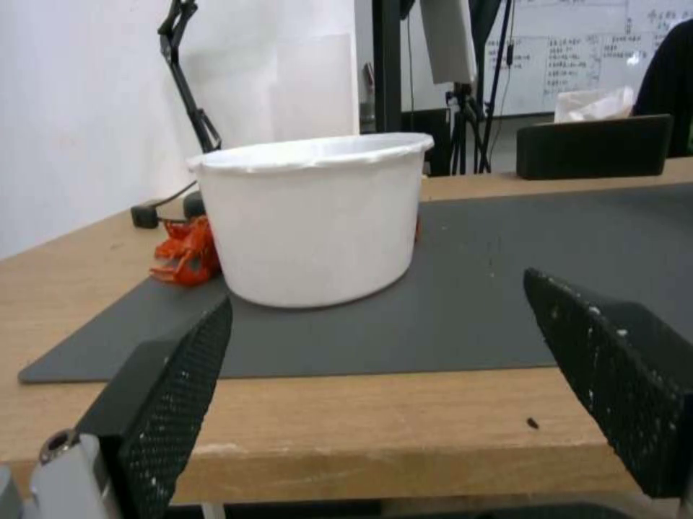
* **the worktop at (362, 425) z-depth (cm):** 18
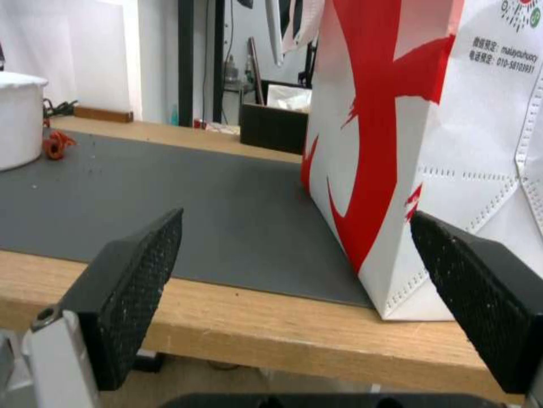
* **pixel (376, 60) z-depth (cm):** 23
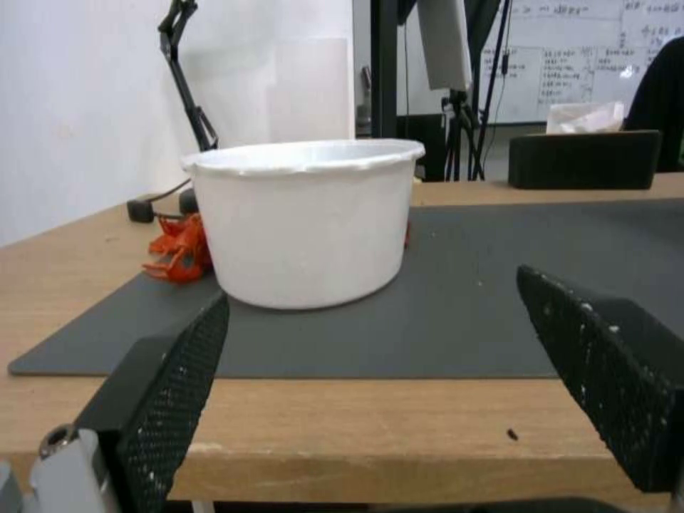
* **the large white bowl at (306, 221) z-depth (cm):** 25
